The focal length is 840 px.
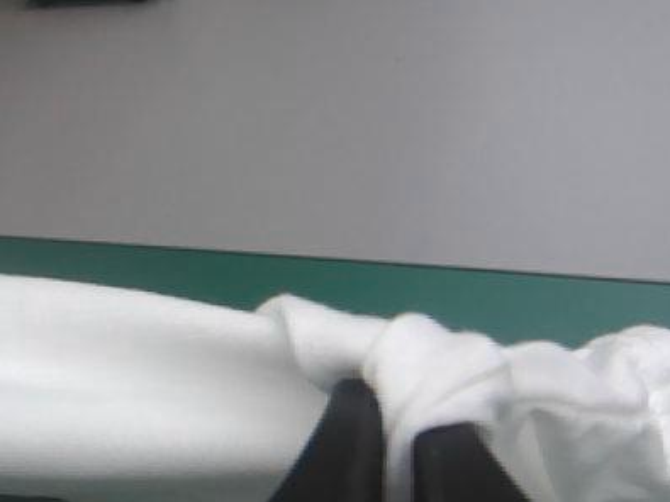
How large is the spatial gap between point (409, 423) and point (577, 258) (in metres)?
1.301

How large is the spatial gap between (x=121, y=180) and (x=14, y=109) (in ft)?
1.287

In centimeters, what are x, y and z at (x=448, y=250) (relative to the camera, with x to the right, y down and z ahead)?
(19.2, -0.1, 140.5)

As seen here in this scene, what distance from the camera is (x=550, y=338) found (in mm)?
497

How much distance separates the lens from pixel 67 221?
5.358 ft

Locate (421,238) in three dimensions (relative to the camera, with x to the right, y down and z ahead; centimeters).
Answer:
(14.9, -2.2, 143.1)

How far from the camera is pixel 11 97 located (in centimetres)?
191.3

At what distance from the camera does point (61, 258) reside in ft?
1.990

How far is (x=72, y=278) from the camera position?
59.2cm

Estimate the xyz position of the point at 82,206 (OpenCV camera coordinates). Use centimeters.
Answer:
(-48.8, -8.8, 165.3)

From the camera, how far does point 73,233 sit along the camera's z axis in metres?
1.609

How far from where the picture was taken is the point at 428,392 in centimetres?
11.1

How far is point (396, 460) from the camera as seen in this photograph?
10.3 cm

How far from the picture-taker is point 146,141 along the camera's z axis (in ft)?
5.690
